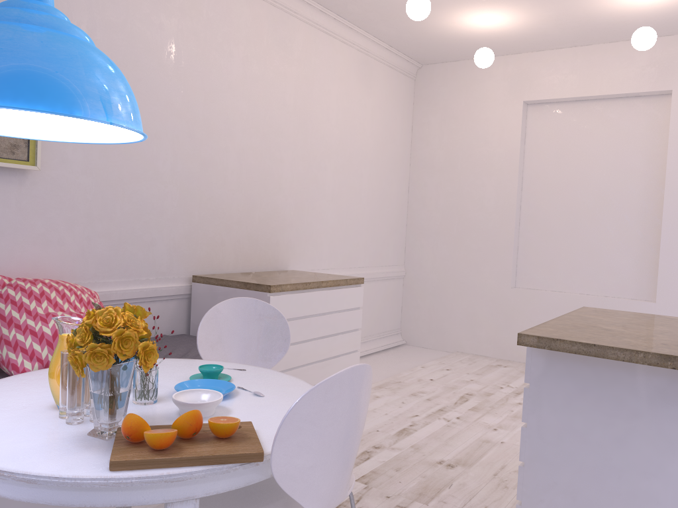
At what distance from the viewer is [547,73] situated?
5.42 meters

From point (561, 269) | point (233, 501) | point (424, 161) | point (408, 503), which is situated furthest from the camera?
point (424, 161)

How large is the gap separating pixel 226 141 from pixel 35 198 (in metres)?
1.38

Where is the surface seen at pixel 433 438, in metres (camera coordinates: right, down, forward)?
(0.55, 1.07, 3.40)

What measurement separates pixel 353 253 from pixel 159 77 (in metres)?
2.49

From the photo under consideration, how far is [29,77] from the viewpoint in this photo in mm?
1262

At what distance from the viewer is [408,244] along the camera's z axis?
20.5ft

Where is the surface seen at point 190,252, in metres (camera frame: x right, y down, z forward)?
(-0.96, -0.01, 3.77)

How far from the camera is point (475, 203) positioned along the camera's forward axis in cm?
582

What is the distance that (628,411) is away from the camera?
208 cm

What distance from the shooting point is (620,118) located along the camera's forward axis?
5.21 metres

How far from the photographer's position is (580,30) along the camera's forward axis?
16.0 ft

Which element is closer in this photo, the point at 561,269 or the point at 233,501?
the point at 233,501

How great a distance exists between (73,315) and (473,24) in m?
3.86

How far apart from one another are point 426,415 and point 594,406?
179 cm

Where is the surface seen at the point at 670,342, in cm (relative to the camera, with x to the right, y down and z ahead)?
(121, 32, 214)

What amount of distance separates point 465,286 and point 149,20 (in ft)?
12.5

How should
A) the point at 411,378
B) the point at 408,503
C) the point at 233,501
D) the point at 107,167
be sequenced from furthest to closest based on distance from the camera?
the point at 411,378 → the point at 107,167 → the point at 408,503 → the point at 233,501

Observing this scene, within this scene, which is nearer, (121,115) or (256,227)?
(121,115)

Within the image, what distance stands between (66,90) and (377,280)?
15.3 feet

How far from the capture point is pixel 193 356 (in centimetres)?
306

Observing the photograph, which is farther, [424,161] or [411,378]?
[424,161]

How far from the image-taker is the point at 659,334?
2311 millimetres
